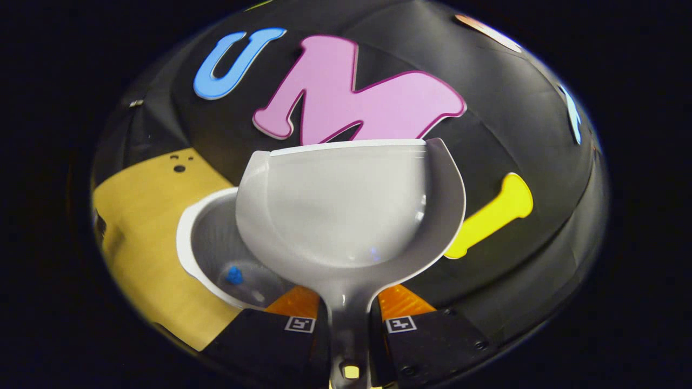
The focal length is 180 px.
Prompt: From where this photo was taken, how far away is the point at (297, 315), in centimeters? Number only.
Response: 7.1

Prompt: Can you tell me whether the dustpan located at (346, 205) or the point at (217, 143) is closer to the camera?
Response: dustpan located at (346, 205)

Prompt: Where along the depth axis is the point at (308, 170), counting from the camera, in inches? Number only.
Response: 6.6

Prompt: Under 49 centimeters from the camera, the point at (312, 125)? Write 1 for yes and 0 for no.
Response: 1

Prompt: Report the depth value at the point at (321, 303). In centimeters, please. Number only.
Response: 8.7

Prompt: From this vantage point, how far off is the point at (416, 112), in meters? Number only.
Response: 0.249

